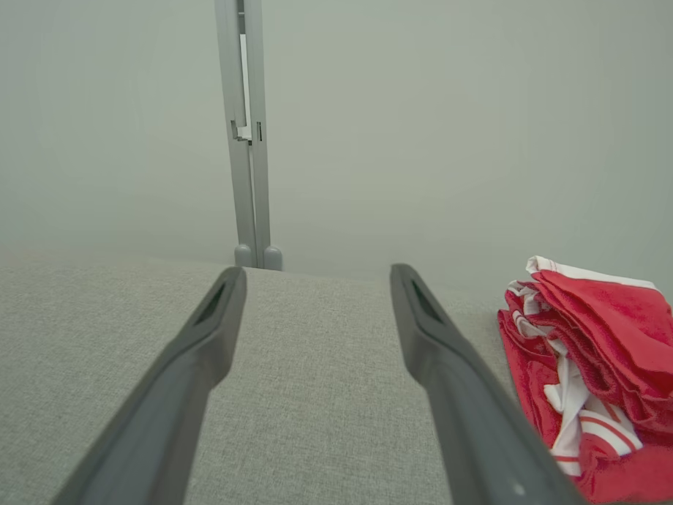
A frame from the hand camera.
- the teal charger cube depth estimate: not in view
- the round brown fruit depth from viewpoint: can't see any round brown fruit
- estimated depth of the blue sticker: no blue sticker visible
